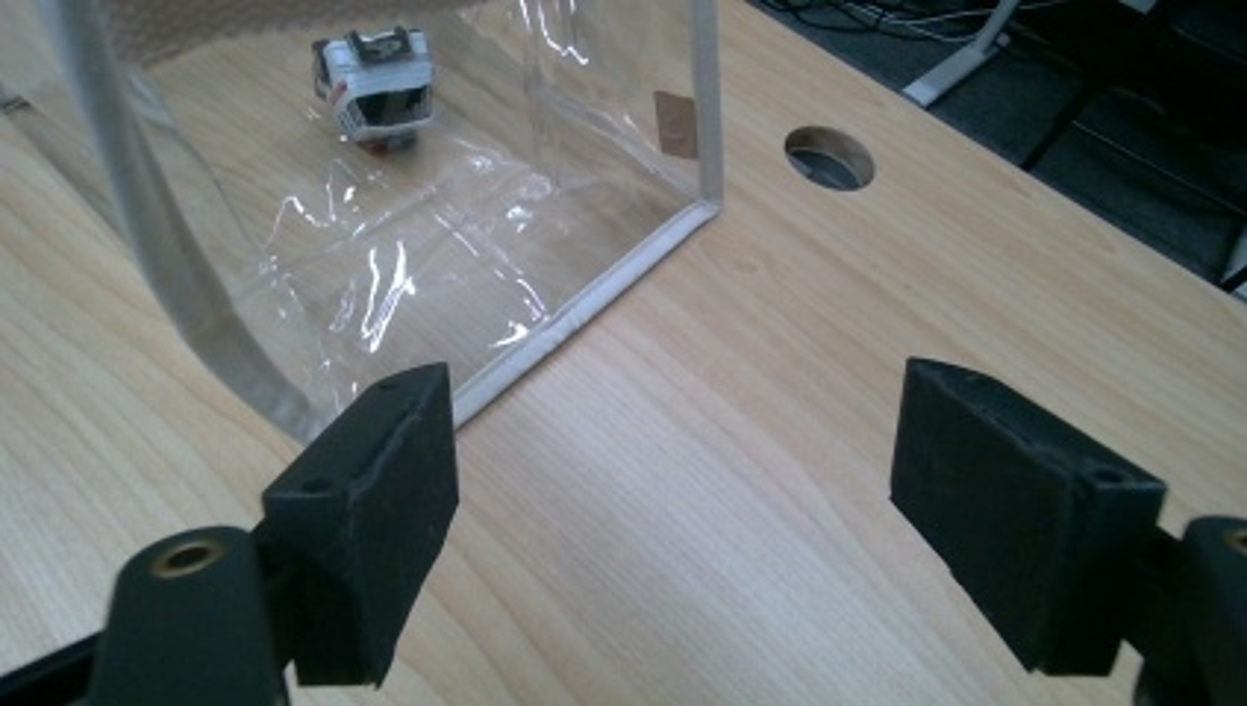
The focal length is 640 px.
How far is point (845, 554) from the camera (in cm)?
21.8
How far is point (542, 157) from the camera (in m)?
0.30
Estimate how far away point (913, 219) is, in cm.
31.4
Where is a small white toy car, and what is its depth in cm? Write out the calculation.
Position in the image: (369, 69)
Opposite edges: (322, 98), (430, 84)
Apparent size = sqrt((430 - 322)**2 + (98 - 84)**2) = 109 px
Physical size ~ 4.6 cm
Depth = focal length * physical size / apparent size = 640 * 4.6 / 109 = 27.0 cm
